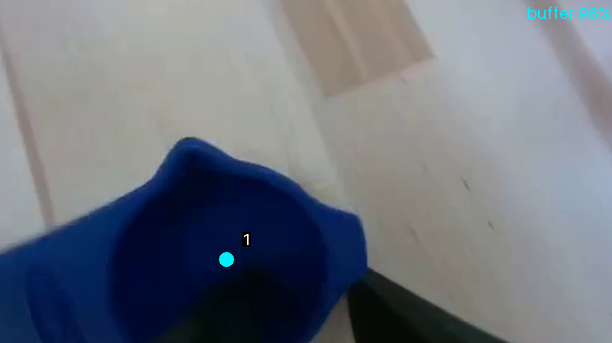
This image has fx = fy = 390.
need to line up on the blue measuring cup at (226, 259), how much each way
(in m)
0.020 meters to the left, 0.012 meters up
